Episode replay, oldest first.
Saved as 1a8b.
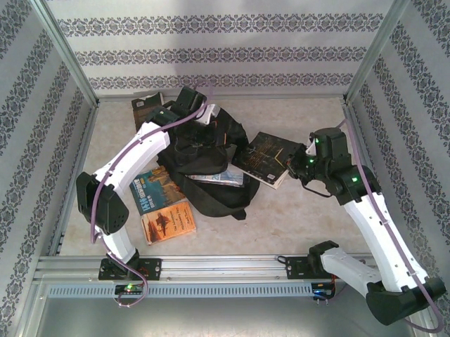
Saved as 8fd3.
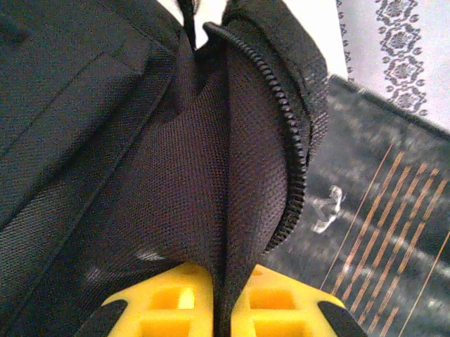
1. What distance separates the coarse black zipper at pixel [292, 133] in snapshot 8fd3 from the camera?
around 2.6in
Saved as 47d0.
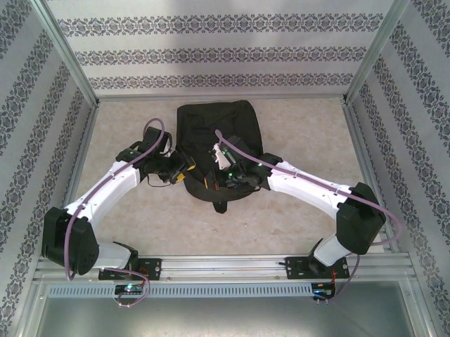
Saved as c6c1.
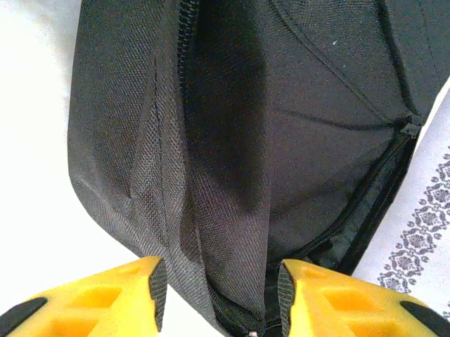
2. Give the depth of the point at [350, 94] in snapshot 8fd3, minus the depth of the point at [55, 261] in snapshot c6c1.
-1.5in
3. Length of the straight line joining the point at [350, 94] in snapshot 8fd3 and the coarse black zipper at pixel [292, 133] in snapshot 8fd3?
around 4.8in
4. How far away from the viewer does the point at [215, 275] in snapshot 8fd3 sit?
around 2.7in
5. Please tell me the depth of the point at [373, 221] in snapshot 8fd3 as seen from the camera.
around 6.5in
